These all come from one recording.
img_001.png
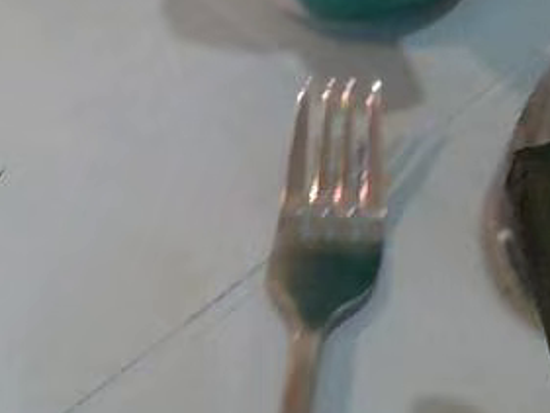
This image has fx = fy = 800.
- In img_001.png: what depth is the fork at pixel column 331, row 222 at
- Measured from the camera, the fork at pixel column 331, row 222 is 17.5 centimeters away.
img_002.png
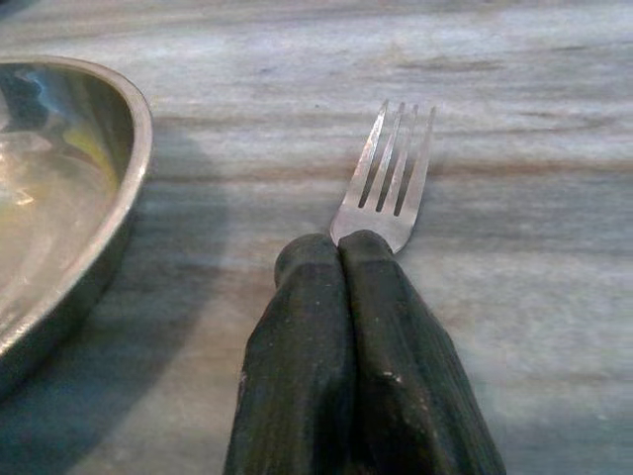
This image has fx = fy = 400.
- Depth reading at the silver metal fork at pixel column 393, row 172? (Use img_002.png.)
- Seen from the camera, the silver metal fork at pixel column 393, row 172 lies at a depth of 12.7 centimeters.
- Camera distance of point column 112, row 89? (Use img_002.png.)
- The scene depth at point column 112, row 89 is 12.3 centimeters.
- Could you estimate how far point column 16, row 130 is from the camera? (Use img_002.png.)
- The distance from the camera to point column 16, row 130 is 13.7 centimeters.
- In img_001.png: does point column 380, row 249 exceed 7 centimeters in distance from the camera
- Yes
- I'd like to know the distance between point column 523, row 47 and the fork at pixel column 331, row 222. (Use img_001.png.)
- The 3D distance between point column 523, row 47 and the fork at pixel column 331, row 222 comes to 7.7 centimeters.
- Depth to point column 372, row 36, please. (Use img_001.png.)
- Along the camera's viewing axis, point column 372, row 36 is 22.3 centimeters out.
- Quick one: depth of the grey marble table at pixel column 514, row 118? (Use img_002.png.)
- Measured from the camera, the grey marble table at pixel column 514, row 118 is 14.2 centimeters away.
